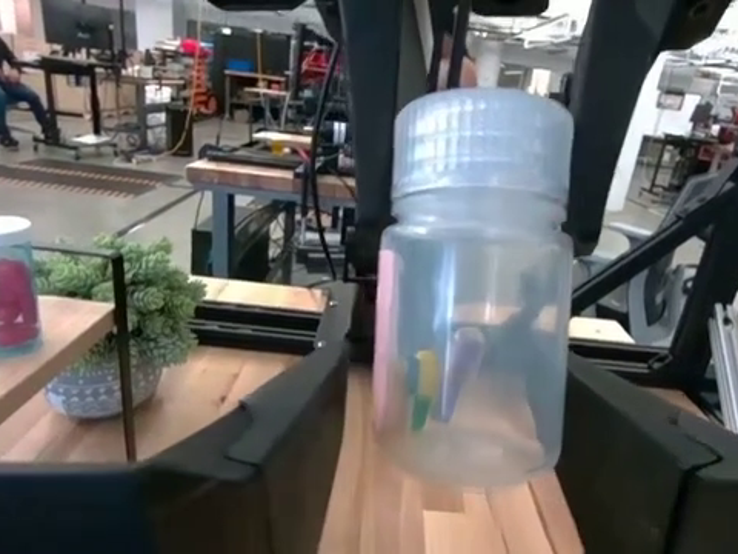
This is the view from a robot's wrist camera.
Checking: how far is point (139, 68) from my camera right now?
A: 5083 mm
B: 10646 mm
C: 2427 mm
A

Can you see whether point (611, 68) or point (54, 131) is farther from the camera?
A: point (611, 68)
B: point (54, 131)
B

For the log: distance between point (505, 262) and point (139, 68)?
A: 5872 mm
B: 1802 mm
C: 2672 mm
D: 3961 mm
A

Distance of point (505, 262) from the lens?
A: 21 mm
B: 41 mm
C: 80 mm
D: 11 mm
C

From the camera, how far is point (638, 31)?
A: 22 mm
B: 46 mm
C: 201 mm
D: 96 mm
D

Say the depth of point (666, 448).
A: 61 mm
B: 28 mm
A

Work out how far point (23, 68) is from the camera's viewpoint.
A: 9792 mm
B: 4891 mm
B

